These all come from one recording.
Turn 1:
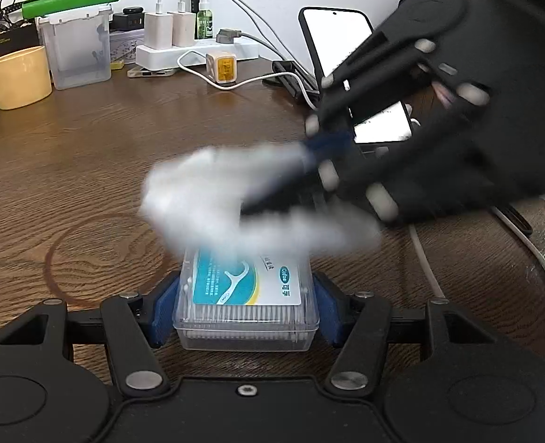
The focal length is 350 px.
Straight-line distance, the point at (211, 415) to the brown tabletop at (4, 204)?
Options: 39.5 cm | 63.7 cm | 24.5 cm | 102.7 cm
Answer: 24.5 cm
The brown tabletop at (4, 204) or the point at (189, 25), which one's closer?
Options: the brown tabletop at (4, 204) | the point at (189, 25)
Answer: the brown tabletop at (4, 204)
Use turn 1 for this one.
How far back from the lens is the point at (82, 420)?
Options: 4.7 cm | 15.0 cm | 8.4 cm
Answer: 4.7 cm
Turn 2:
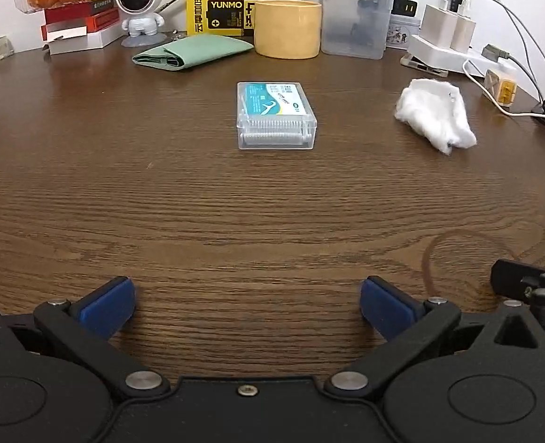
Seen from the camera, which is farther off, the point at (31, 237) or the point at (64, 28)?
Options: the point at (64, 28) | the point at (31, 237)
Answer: the point at (64, 28)
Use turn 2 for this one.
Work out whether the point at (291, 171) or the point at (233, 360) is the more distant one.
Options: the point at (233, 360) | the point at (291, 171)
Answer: the point at (291, 171)
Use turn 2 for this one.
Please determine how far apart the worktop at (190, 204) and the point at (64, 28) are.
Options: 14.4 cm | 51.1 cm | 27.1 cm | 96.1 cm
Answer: 51.1 cm
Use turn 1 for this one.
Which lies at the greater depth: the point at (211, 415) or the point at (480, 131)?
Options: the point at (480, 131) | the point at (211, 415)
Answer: the point at (480, 131)
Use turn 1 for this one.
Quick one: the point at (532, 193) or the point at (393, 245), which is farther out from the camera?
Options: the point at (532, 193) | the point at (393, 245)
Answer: the point at (393, 245)
